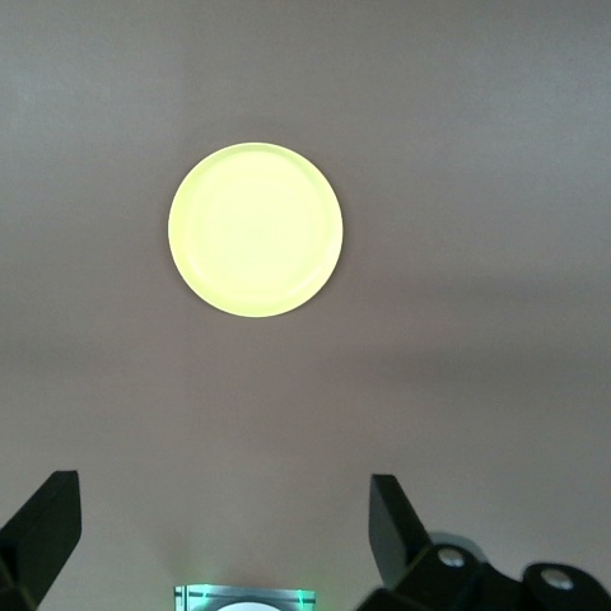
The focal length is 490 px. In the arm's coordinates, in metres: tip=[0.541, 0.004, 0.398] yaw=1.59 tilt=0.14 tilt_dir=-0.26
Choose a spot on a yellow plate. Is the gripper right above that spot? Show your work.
Yellow plate: pixel (255, 217)
Spot straight below the gripper: (263, 272)
Error right in the picture ≈ -0.008 m
Error up in the picture ≈ 0.061 m
Picture right, in the arm's axes = (cos(yaw), sin(yaw)) = (cos(1.59), sin(1.59)) = (-0.019, 1.000)
Picture up, in the arm's axes = (-sin(yaw), cos(yaw)) = (-1.000, -0.019)
Move = error right × picture right + error up × picture up = -0.008 × (-0.019, 1.000) + 0.061 × (-1.000, -0.019) = (-0.061, -0.009) m
Goal = tip + move = (0.541, 0.004) + (-0.061, -0.009) = (0.480, -0.005) m
Length of the move = √((-0.061)² + (-0.009)²) = 0.062 m
Lined up (within 0.02 m)? 0.062 ≥ 0.02, so no
